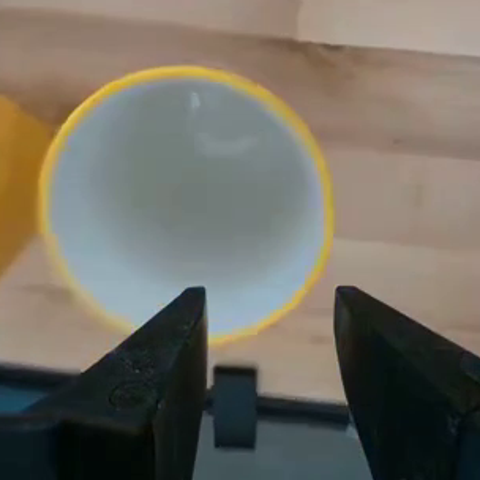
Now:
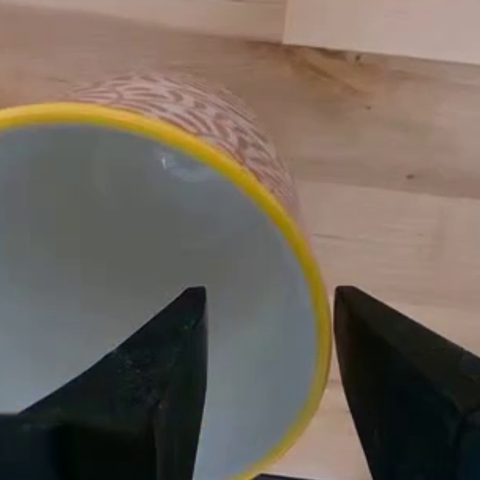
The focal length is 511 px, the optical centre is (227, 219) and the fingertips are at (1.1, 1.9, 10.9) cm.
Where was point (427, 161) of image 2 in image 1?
[408, 129]
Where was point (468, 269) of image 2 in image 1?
[444, 214]
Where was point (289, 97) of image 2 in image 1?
[303, 82]
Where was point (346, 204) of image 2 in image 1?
[349, 164]
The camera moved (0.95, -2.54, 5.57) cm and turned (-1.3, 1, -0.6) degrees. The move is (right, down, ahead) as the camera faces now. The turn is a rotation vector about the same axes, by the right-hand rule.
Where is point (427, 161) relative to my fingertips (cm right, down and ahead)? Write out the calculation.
Match in image 1: (408, 129)
Lens distortion: small
Corrected for the turn = (408, 129) rotated by (1.3, -1, 0.6) degrees = (400, 119)
Disparity in y = 119 − 161 = -42 px
Pixels from centre = 119 − 219 = -100 px
Depth = (focal length × move down − pixels from centre × move ahead) / disparity = (511 × (-2.54) − (-100) × 5.57) / (-42) = (-1297.94 − (-557)) / (-42) = -740.94 / (-42) = 17.6 cm
Right of the camera = (x − centre x) × depth / focal length = (427 − 227) × 17.6 / 511 = 6.9 cm
Down from the camera = (y − centre y) × depth / focal length = (161 − 219) × 17.6 / 511 = -2.0 cm
From the fingertips = (right, down, depth) − fingertips = (6.9, -2.0, 17.6) − (1.1, 1.9, 10.9) = (5.8, -3.9, 6.7) cm
Between the fingers? no
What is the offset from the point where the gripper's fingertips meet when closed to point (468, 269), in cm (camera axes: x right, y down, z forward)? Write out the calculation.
Match in image 1: (444, 214)
Lens distortion: small
Corrected for the turn = (444, 214) rotated by (1.3, -1, 0.6) degrees = (434, 205)
Disparity in y = 205 − 269 = -64 px
Pixels from centre = 205 − 219 = -14 px
Depth = (focal length × move down − pixels from centre × move ahead) / disparity = (511 × (-2.54) − (-14) × 5.57) / (-64) = (-1297.94 − (-77.98)) / (-64) = -1219.96 / (-64) = 19.1 cm
Right of the camera = (x − centre x) × depth / focal length = (468 − 227) × 19.1 / 511 = 9.0 cm
Down from the camera = (y − centre y) × depth / focal length = (269 − 219) × 19.1 / 511 = 1.9 cm
From the fingertips = (right, down, depth) − fingertips = (9.0, 1.9, 19.1) − (1.1, 1.9, 10.9) = (7.9, 0.0, 8.2) cm
Between the fingers? no
